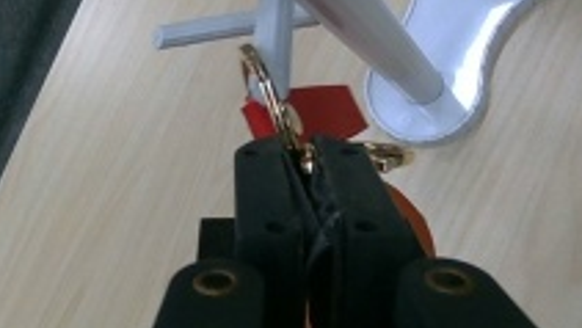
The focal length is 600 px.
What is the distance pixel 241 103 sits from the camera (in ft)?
1.166

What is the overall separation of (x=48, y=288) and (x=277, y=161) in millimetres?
355

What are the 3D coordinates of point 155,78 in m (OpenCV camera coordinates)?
(-0.089, -0.056, 0.385)

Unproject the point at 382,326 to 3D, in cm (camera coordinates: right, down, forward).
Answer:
(1.2, 2.2, 8.2)

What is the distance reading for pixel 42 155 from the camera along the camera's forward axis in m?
0.420

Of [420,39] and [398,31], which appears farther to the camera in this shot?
[420,39]

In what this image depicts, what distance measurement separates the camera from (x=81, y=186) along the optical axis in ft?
1.316

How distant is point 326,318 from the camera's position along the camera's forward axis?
85mm

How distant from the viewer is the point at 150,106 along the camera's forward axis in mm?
384

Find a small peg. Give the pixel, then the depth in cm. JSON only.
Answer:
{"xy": [277, 20], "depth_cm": 11.3}

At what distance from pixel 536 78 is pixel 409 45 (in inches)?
3.51

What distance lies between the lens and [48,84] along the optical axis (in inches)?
16.81

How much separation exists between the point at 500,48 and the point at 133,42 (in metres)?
0.233

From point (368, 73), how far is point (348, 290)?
239 millimetres

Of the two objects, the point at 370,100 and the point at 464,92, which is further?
the point at 370,100

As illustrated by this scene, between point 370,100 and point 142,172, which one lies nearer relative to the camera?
point 370,100

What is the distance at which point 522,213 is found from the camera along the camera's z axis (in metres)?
0.287

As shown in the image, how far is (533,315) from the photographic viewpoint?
0.281 metres

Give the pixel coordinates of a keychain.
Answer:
(285, 117)
